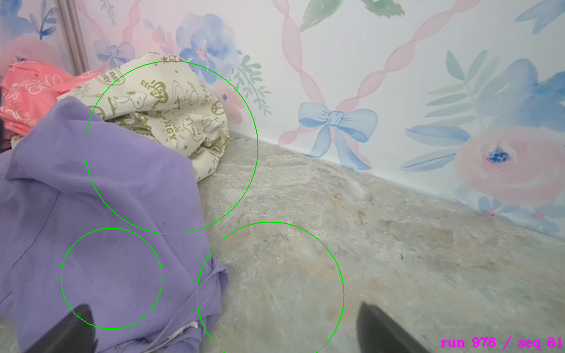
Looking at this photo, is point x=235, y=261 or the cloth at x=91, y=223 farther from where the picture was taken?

Point x=235, y=261 is farther.

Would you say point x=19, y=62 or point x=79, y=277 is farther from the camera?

Point x=19, y=62 sits farther back.

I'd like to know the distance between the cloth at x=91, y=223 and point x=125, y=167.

62 millimeters

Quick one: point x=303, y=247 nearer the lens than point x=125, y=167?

No.

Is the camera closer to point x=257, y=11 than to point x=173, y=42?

Yes.

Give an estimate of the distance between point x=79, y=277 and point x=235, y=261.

Around 182 millimeters.

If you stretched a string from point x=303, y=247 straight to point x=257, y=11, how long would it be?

Close to 396 millimeters.

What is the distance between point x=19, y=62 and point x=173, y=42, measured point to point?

It's about 348 millimeters.

